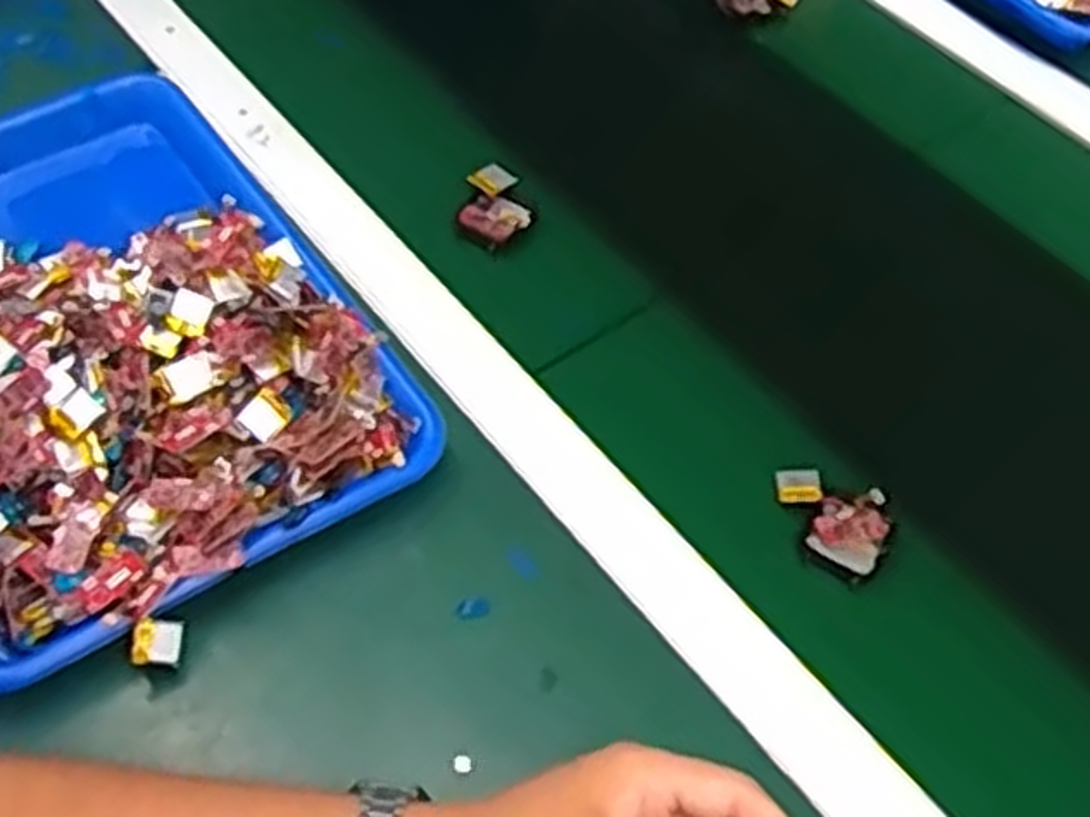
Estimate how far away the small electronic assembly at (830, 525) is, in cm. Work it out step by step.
Opposite edges: (776, 500), (888, 500)
True size ≈ 5.3 cm
Apparent size = 888 - 776 = 112 px
Focal length ≈ 1210 px
Depth = focal length · true size / apparent size = 1210 · 5.3 / 112 = 57.3 cm
